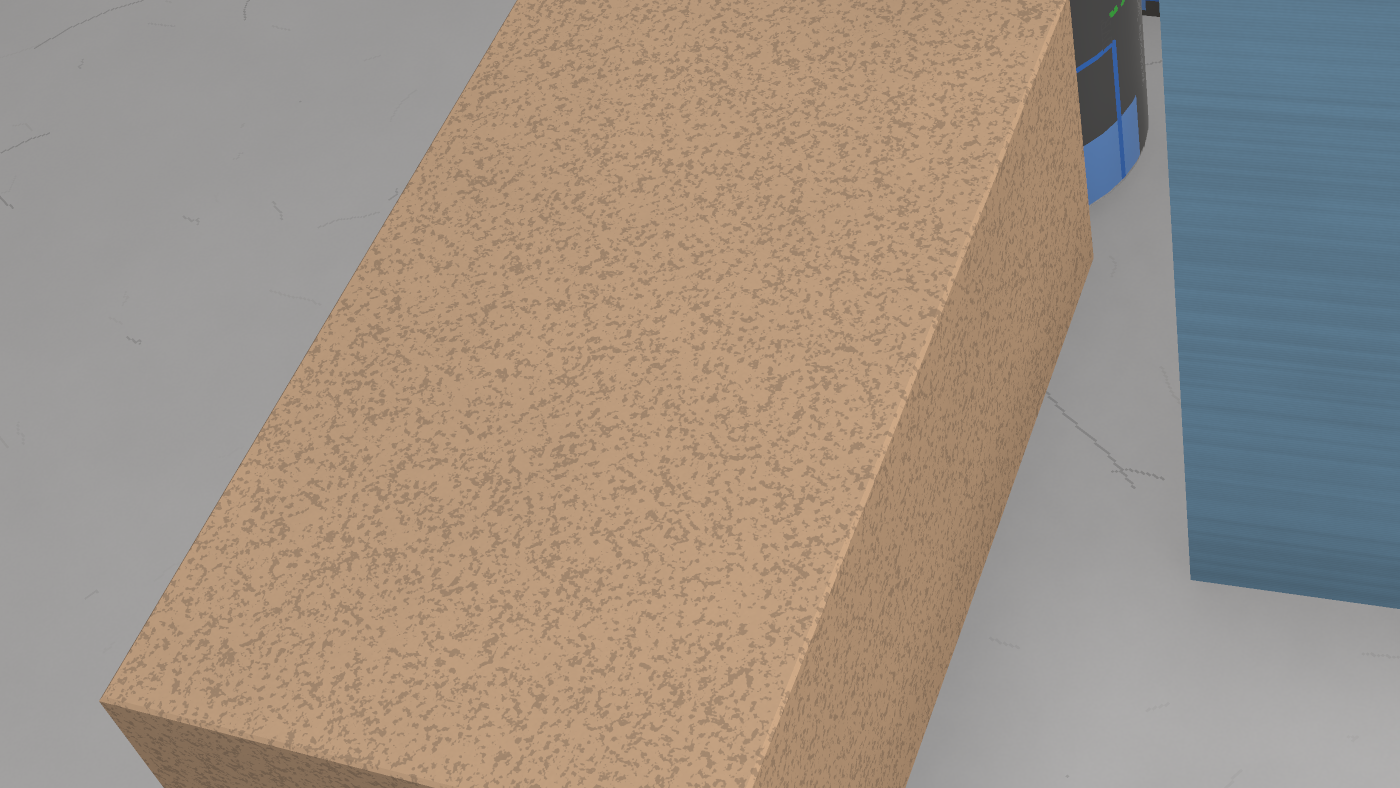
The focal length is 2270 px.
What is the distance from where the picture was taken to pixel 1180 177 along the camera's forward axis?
40.9 cm

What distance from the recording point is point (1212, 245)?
42.0 cm

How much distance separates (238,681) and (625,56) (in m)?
0.175

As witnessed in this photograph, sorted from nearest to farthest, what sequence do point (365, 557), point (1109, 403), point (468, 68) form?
point (365, 557) < point (1109, 403) < point (468, 68)

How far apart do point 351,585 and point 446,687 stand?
1.31 inches

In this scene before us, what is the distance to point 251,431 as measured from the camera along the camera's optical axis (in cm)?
59.2

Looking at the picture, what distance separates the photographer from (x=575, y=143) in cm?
50.5

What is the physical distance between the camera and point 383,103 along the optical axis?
0.665 m

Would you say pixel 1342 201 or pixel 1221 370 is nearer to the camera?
pixel 1342 201

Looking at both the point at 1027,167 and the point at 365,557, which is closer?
the point at 365,557

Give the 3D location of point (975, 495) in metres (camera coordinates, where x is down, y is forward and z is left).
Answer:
(0.022, 0.501, -0.061)

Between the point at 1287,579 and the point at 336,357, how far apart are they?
21.1 cm

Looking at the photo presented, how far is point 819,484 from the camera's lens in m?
0.431

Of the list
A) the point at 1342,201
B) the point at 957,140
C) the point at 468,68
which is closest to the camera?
the point at 1342,201

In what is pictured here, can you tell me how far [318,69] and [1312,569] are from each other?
1.116 ft

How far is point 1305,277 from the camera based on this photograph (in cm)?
42.0

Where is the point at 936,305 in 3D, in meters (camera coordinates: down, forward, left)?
(-0.018, 0.454, -0.047)

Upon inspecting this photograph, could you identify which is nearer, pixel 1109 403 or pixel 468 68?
pixel 1109 403

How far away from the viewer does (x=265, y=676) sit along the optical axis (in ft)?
1.403

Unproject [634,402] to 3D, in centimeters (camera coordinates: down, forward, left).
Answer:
(0.2, 45.3, 1.3)

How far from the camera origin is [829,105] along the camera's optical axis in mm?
497

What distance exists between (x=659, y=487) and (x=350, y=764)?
0.259 feet

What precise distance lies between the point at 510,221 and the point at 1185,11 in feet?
0.557
